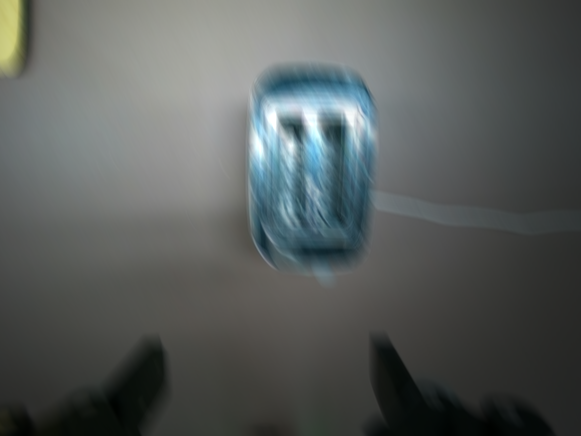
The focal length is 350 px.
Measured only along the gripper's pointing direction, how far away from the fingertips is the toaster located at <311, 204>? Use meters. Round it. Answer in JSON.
{"value_m": 0.29}

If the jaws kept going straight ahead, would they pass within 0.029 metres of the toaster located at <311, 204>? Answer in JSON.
{"value": false}

